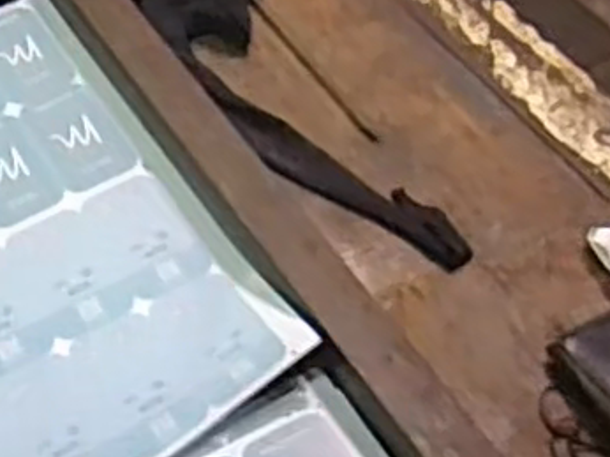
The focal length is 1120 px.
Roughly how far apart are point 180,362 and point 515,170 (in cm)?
26.0

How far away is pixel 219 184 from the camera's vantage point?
2.322 ft

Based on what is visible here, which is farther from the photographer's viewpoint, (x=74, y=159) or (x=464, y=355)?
(x=74, y=159)

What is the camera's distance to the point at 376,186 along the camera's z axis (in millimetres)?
743

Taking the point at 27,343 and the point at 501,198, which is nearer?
the point at 27,343

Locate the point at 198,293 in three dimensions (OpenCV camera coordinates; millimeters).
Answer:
(-65, 40, 685)

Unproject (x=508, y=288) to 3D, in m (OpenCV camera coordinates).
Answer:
(0.122, 0.036, 0.703)

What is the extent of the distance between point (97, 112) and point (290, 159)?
0.14 metres

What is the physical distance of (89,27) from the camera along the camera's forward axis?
2.604 ft

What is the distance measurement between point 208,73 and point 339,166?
119 mm

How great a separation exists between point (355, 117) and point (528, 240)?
0.15 metres

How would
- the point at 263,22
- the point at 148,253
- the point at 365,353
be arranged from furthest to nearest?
the point at 263,22
the point at 148,253
the point at 365,353

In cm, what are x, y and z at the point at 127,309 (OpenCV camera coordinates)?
(-10.8, 5.0, 68.1)

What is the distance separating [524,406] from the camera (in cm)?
64.9

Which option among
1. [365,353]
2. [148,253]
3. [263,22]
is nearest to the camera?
[365,353]

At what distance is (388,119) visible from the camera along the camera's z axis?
0.79 m

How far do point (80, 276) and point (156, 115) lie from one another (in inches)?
4.87

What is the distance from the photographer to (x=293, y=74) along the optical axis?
2.639ft

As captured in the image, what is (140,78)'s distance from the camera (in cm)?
75.8

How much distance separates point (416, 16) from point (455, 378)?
0.997 feet

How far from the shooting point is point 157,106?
2.440 feet

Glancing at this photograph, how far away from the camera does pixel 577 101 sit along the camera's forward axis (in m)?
0.80

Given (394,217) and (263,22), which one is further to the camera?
(263,22)
